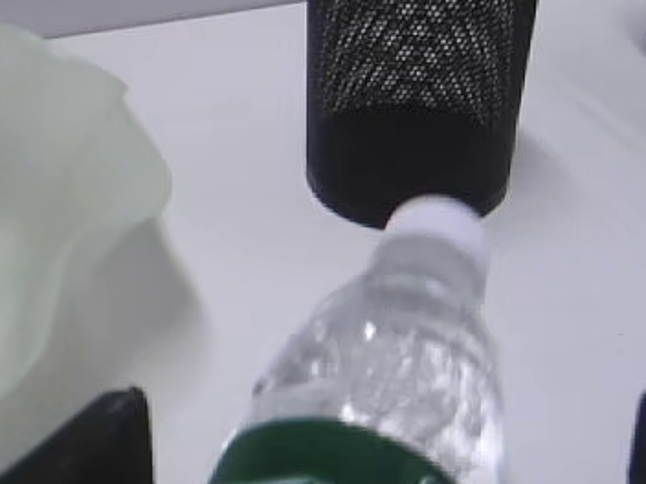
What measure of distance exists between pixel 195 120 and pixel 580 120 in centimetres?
16.2

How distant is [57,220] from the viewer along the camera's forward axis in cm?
29.2

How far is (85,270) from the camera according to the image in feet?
0.952

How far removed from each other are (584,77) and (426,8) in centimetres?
16.9

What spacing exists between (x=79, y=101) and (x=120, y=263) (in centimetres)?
5.3

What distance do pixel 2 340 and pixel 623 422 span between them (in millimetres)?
178

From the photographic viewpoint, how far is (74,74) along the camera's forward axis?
0.294 m

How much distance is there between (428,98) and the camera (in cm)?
28.5

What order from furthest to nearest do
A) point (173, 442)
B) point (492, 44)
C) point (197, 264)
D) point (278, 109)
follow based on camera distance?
point (278, 109)
point (197, 264)
point (492, 44)
point (173, 442)

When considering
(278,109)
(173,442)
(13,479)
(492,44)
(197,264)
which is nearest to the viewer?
(13,479)

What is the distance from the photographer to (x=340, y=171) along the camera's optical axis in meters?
0.313

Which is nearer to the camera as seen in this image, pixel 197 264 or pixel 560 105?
pixel 197 264

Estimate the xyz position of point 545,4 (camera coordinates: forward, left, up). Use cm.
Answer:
(47.4, -11.9, 12.7)

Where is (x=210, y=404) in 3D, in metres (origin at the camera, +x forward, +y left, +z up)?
(0.253, 0.031, -0.045)

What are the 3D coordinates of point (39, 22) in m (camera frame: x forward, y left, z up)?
(0.430, 0.133, 0.103)

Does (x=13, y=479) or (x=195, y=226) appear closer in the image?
(x=13, y=479)

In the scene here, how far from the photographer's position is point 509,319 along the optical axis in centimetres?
28.1

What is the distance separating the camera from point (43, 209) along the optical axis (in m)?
0.296

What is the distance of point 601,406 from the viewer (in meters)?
0.253

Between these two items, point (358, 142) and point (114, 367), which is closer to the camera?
point (114, 367)

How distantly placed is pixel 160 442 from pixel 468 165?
0.448ft

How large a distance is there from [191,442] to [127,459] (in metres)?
0.136

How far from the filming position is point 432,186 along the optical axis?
305mm
